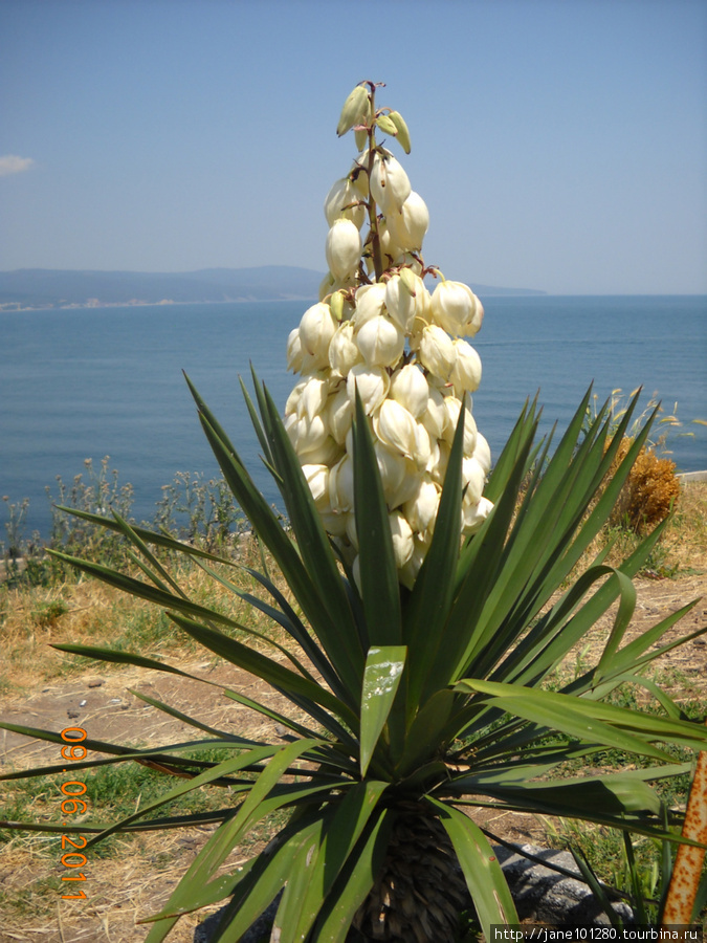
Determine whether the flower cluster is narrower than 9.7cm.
No
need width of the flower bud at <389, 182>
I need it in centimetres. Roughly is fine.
4cm
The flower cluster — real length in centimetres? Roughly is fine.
53cm
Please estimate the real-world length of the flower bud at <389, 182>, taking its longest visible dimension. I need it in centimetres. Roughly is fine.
7cm
